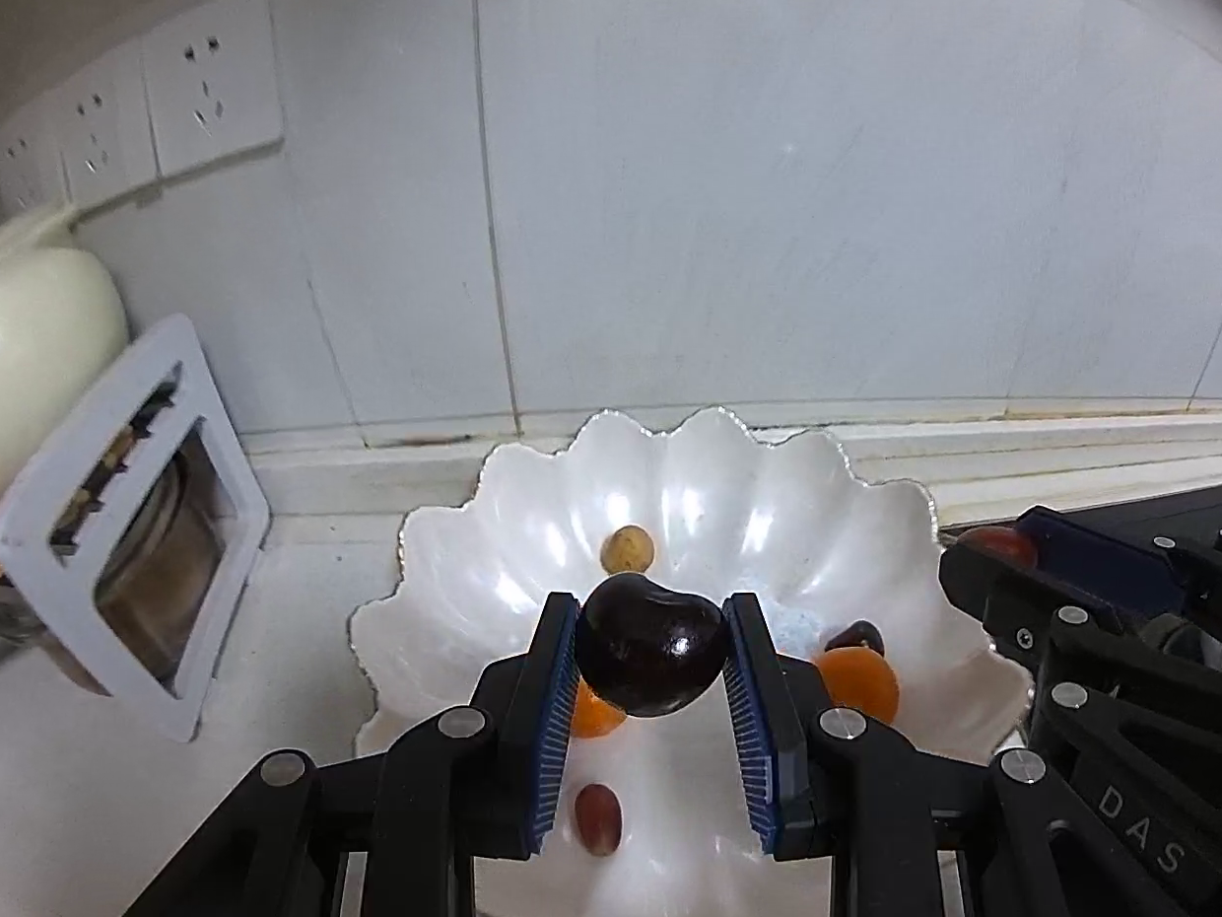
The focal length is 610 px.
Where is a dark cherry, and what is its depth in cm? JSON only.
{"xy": [648, 646], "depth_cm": 10.5}
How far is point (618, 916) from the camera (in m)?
0.167
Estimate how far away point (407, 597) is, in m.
0.252
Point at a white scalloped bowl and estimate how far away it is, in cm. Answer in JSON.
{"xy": [780, 522], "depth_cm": 33.7}
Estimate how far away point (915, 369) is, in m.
0.363
